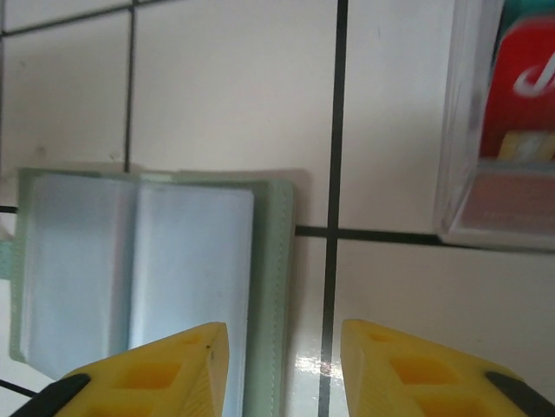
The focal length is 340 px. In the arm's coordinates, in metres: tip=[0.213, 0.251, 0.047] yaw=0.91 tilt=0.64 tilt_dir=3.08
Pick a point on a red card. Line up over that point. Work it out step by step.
Red card: pixel (520, 78)
Going straight down, the gripper lands at: (321, 311)
Error right in the picture: about 0.055 m
Error up in the picture: about 0.058 m
Picture right, in the arm's axes = (cos(yaw), sin(yaw)) = (cos(0.91), sin(0.91)) = (0.614, 0.790)
Picture up, in the arm's axes = (-sin(yaw), cos(yaw)) = (-0.790, 0.614)
Move = error right * picture right + error up * picture up = 0.055 * (0.614, 0.790) + 0.058 * (-0.790, 0.614) = (-0.012, 0.079) m
New position = tip + move = (0.213, 0.251) + (-0.012, 0.079) = (0.201, 0.330) m
Length of the move = sqrt((-0.012)^2 + 0.079^2) = 0.080 m
Already lined up (within 0.02 m)? 0.080 >= 0.02, so no
